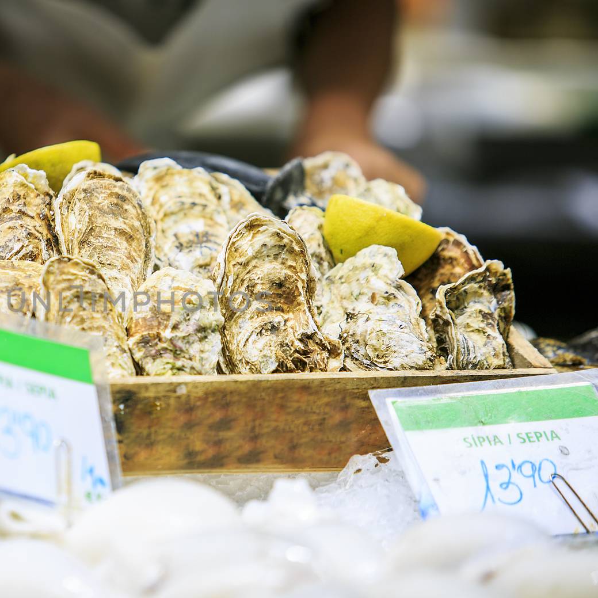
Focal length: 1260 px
How wide must the gripper open to fit around the oyster at (x=269, y=302)? Round it.
6 cm.
what length is the oyster at (x=269, y=302)
Round it.
9 cm.
Checking: how far is the oyster at (x=269, y=302) from my camera right now? Round it.
75 cm.
Need to know how long the yellow lemon wedge at (x=376, y=231) is before moving on. Round it.
7 cm.
